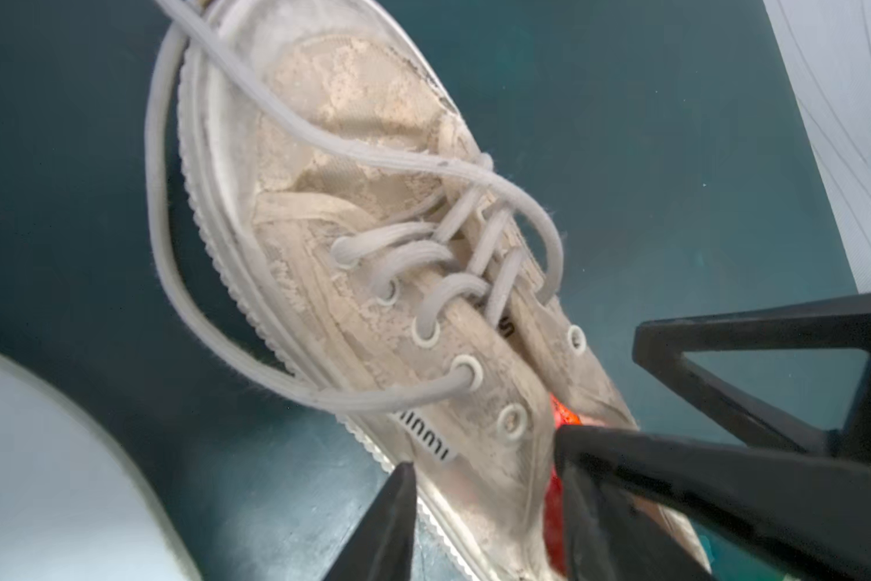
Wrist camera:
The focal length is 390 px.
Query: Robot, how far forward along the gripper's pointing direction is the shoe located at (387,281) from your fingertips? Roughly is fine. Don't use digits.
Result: Thirty-four millimetres
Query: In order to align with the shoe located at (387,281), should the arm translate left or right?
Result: Left
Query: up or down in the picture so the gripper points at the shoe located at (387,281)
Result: Up
